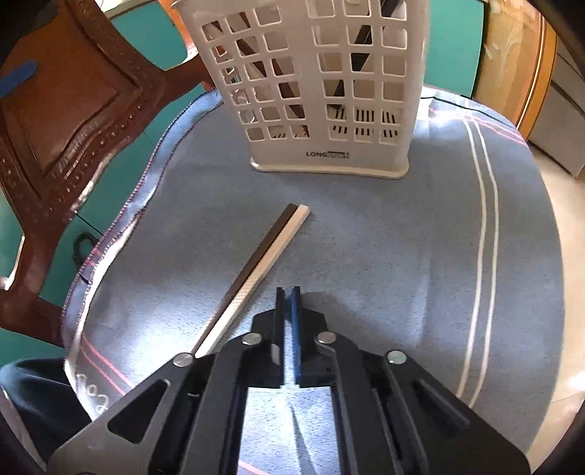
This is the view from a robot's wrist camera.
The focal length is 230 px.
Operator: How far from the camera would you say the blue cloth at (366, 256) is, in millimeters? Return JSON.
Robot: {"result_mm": 141}
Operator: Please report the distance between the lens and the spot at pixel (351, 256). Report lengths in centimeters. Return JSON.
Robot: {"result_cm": 14.3}
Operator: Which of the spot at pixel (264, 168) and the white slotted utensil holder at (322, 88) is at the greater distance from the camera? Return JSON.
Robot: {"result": "spot at pixel (264, 168)"}
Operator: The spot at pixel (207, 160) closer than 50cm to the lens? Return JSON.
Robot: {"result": true}
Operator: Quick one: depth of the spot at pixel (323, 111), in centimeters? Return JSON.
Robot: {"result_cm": 14.1}
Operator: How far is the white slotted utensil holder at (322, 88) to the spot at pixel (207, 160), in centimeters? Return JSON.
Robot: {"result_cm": 14.2}
